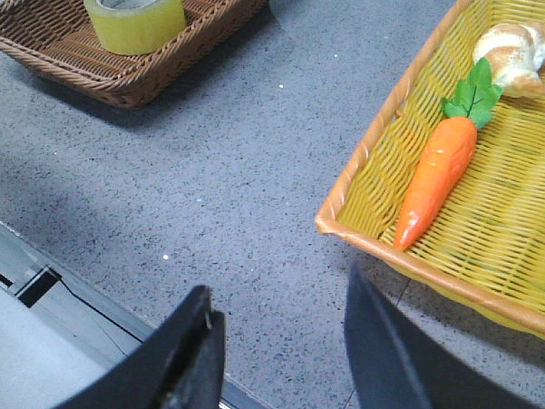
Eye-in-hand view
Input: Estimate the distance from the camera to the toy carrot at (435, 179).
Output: 35.6 cm
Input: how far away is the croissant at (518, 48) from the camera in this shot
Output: 41.8 cm
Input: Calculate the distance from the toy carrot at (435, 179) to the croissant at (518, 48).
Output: 17.2 cm
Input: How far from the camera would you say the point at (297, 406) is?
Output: 29.3 cm
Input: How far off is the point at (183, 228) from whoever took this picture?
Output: 38.6 cm
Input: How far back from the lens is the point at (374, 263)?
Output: 35.3 cm
